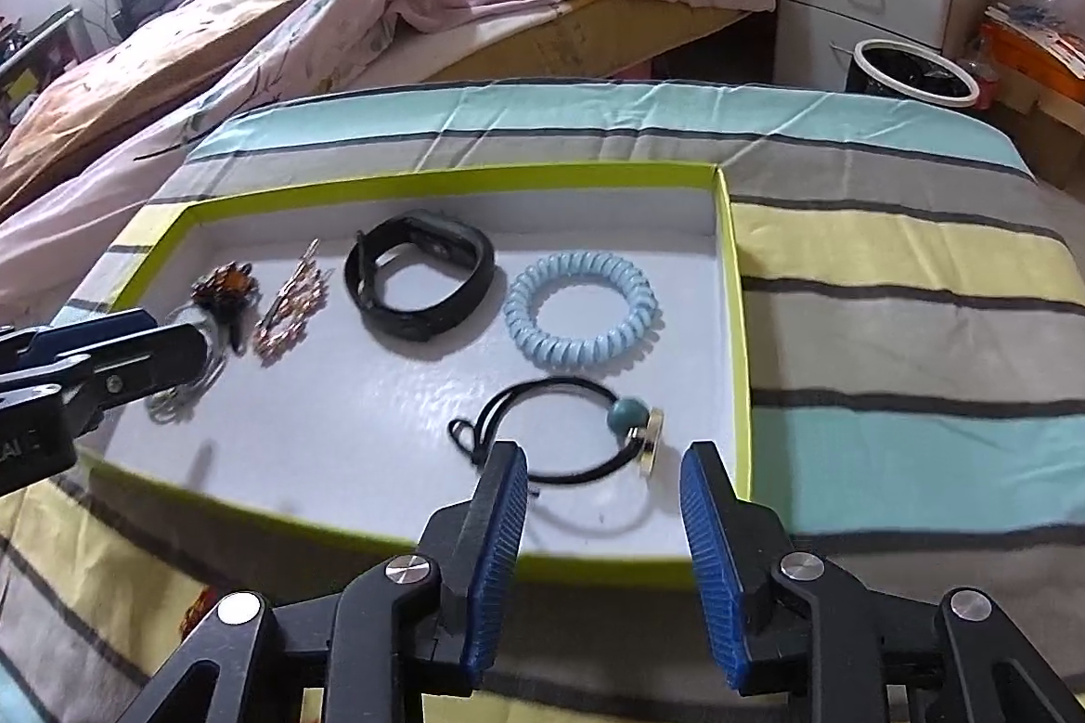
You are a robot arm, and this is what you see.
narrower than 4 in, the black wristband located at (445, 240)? Yep.
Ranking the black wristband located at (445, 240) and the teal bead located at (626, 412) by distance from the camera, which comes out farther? The black wristband.
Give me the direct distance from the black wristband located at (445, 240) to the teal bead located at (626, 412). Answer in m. Approx. 0.108 m.
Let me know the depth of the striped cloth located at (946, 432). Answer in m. Approx. 0.162 m.
